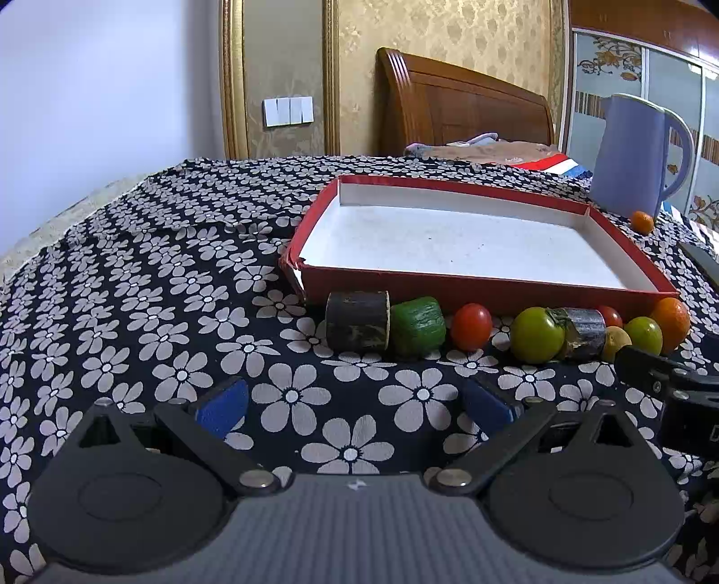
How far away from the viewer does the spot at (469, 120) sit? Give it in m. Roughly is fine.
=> roughly 1.4 meters
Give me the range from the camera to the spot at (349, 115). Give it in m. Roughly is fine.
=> roughly 1.1 meters
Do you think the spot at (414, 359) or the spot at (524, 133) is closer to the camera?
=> the spot at (414, 359)
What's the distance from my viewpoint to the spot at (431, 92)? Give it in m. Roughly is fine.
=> roughly 1.2 meters
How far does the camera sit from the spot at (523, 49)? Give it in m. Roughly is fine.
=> roughly 1.6 meters
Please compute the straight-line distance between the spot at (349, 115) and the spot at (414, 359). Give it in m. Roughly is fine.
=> roughly 1.2 meters
